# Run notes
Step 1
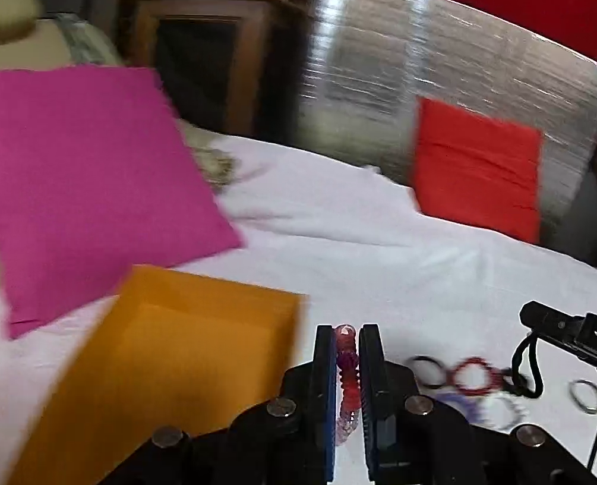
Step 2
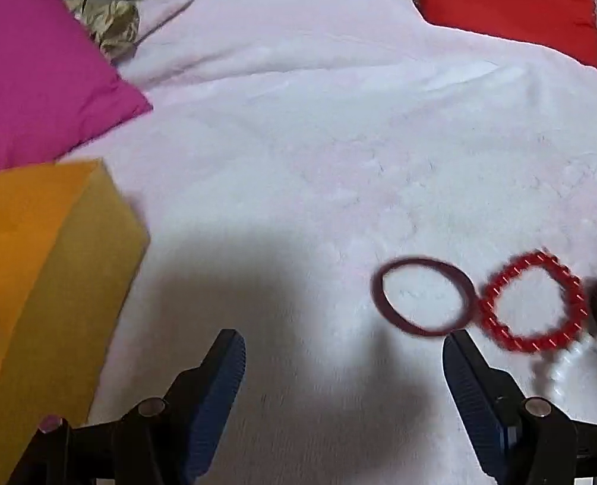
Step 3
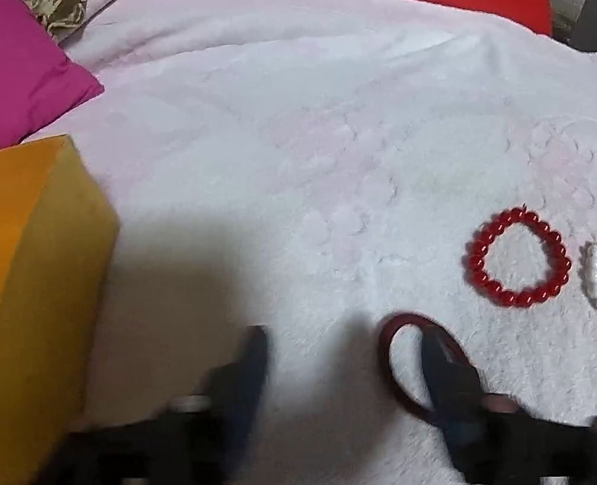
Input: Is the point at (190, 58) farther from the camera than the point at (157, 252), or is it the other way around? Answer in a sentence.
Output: The point at (190, 58) sits farther back.
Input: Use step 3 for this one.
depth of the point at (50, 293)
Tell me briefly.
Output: Around 0.120 metres.
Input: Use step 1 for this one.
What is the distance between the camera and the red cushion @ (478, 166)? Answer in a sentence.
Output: The depth is 0.912 metres.
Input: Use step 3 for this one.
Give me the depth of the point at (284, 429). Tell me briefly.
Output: 0.129 metres.
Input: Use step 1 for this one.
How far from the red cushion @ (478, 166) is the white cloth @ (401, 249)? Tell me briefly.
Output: About 0.459 metres, straight-line.
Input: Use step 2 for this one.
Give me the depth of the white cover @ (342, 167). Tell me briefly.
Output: About 0.246 metres from the camera.
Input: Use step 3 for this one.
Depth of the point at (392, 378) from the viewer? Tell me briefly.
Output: Depth: 0.141 metres.
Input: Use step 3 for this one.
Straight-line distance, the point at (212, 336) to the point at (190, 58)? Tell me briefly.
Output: Best guess: 0.317 metres.
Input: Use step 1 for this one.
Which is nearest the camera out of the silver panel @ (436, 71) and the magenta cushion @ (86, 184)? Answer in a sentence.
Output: The magenta cushion is in front.
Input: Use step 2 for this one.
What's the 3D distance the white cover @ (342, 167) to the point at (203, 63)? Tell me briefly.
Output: Approximately 0.289 metres.
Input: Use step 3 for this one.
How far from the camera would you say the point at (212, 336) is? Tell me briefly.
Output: Close to 0.153 metres.
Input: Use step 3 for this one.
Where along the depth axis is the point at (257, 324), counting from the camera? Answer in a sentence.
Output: It's roughly 0.156 metres from the lens.
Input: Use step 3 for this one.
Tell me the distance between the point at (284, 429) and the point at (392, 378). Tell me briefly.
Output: Looks like 0.049 metres.
